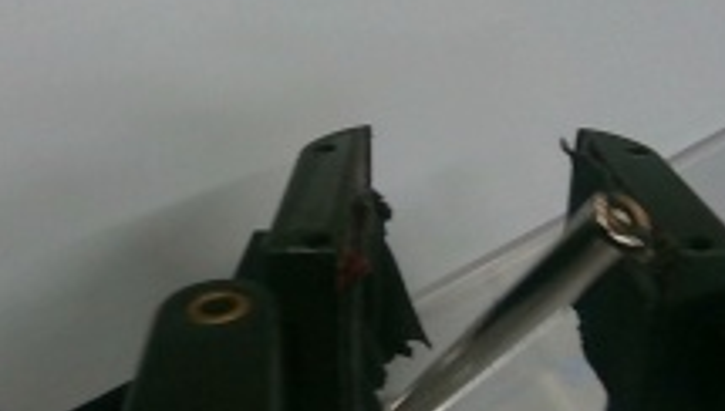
Q1. Tell me the distance between the camera and the small metal pin at (517, 308). (Unit: centimetres) Round it. Number only.
A1. 8

Q2. Between the small metal pin at (517, 308) and the spot at pixel (119, 247), how far is it? (Unit: centimetres) Round it. Number only.
A2. 8

Q3. Depth to the spot at pixel (497, 375), please. (Unit: centimetres) Round it. Number only.
A3. 13

Q4. How far off is the spot at pixel (11, 89) from whoever took this picture? (Unit: centimetres) Round it. Number only.
A4. 13

Q5. Give me the depth of the spot at pixel (119, 247). (Unit: centimetres) Round it. Number only.
A5. 13

Q6. Please tell me the depth of the spot at pixel (490, 328) as seen from the camera. (Unit: centimetres) Round it. Number only.
A6. 8

